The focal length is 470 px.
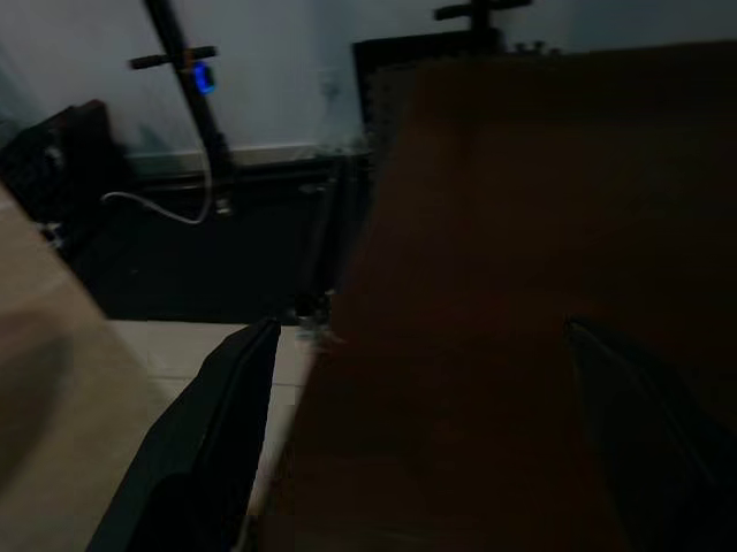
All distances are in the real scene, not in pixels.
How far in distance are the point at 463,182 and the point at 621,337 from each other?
0.754 feet

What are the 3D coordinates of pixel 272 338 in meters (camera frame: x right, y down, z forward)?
(-0.021, 0.015, 0.102)

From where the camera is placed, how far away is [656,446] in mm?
74

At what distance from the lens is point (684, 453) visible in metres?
0.07

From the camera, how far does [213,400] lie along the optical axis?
0.246 ft

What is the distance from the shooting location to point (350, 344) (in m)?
0.22

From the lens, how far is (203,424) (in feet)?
0.23

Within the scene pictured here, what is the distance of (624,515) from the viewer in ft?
0.27

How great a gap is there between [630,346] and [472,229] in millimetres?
188

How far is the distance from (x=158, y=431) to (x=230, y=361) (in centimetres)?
1.6

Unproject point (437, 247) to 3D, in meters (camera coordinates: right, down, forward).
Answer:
(0.037, -0.013, 0.263)

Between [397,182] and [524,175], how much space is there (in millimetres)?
85

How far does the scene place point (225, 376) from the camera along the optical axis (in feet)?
0.26

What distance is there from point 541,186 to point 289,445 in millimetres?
220

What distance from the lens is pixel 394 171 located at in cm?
33.9

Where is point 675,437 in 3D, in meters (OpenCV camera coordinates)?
(0.045, 0.025, 0.069)

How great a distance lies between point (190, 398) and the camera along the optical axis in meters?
0.08
